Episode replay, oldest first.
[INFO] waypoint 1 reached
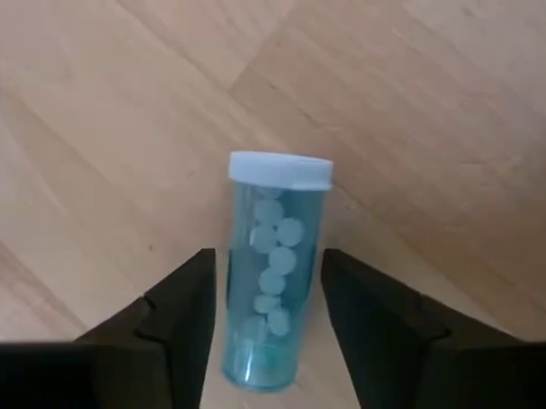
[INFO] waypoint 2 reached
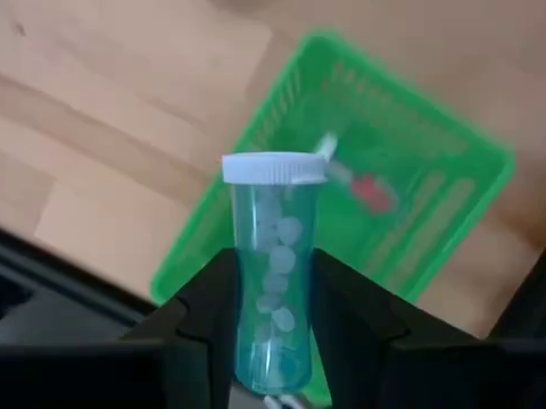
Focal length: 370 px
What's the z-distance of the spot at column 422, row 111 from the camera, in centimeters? 22.1
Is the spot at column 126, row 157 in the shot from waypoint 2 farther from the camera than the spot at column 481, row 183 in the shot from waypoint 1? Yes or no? yes
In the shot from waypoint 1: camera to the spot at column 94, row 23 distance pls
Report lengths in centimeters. 11.3
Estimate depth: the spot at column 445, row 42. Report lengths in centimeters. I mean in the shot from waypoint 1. 10.1
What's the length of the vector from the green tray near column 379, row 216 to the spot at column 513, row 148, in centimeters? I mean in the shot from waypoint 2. 8.5
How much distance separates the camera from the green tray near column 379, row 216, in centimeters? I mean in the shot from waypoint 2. 23.0
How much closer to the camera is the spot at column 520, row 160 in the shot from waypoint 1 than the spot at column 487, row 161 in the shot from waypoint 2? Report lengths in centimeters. 12.4
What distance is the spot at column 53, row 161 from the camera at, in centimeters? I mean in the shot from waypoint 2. 22.5
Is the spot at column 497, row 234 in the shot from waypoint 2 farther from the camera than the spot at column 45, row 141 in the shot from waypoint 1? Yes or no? yes
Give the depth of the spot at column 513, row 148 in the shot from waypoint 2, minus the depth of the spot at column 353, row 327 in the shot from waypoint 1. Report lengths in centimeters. 13.7
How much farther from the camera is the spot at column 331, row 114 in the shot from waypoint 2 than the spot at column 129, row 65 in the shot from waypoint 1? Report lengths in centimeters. 10.9
